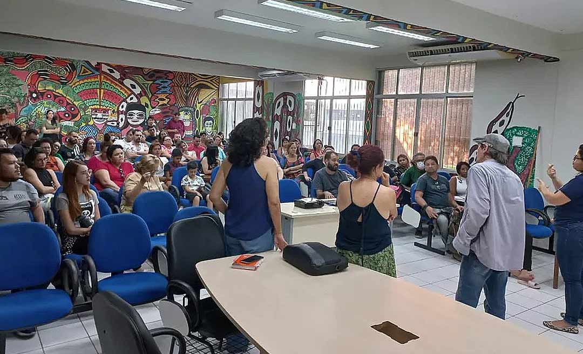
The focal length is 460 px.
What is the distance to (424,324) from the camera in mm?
2037

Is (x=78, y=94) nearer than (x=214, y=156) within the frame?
No

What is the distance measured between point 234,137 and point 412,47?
6.44 meters

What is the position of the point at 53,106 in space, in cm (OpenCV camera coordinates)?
(-658, -194, 1265)

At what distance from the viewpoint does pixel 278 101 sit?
1348 cm

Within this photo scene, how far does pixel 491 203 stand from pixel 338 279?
47.8 inches

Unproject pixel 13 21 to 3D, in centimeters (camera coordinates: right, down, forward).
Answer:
(-368, -207, 608)

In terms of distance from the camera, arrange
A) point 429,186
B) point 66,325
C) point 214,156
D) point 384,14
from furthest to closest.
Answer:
point 214,156 > point 429,186 > point 384,14 > point 66,325

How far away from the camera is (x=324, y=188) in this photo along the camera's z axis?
5875 millimetres

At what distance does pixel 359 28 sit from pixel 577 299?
16.1 ft

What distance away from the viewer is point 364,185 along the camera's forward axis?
116 inches

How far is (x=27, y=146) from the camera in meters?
7.02

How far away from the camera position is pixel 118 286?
3.18 meters

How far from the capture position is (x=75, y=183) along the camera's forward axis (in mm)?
3996

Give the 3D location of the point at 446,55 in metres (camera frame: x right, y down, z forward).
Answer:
(2.52, -1.97, 7.43)

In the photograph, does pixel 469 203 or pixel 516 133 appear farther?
pixel 516 133

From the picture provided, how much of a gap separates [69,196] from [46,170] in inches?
73.9

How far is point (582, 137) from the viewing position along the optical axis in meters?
6.63

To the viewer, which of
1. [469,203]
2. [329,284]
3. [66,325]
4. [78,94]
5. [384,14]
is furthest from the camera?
[78,94]

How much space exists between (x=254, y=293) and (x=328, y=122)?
10065mm

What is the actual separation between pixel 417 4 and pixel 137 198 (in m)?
3.58

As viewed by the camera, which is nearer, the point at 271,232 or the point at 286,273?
the point at 286,273

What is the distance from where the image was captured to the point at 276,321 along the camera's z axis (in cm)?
201
